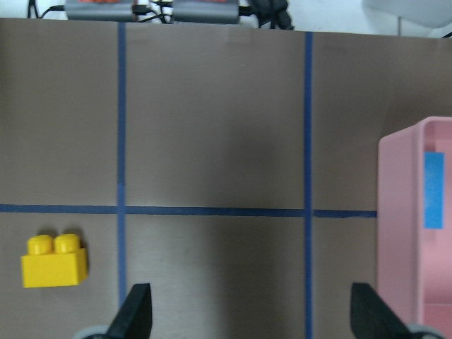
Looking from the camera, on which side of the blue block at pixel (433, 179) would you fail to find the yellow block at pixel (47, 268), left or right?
Right
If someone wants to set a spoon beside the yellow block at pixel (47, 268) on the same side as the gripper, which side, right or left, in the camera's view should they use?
Right
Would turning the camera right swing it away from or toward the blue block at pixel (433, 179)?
Toward
